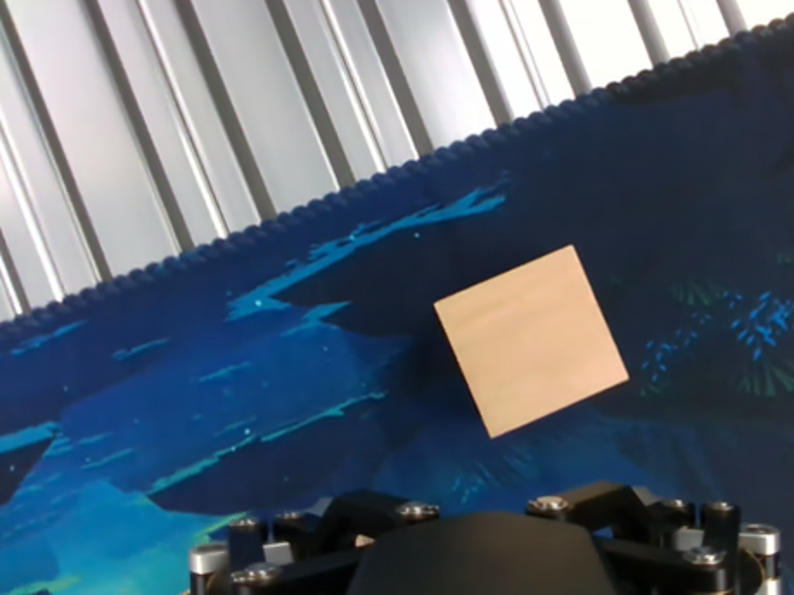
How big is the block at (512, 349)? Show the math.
Real span: about 6.0 cm
Edge pixels: (462, 371), (600, 312)
Span in pixels = sqrt((600 - 462)^2 + (371 - 312)^2) = 150 px
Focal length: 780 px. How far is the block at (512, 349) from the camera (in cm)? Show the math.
Distance from the camera = focal length * real span / span in pixels = 780 * 6.0 / 150 = 31.2 cm
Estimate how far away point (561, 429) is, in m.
0.37
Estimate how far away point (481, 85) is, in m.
0.37
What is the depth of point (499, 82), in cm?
37.4
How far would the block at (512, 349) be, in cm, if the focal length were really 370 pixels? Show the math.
Distance from the camera = focal length * real span / span in pixels = 370 * 6.0 / 150 = 14.8 cm
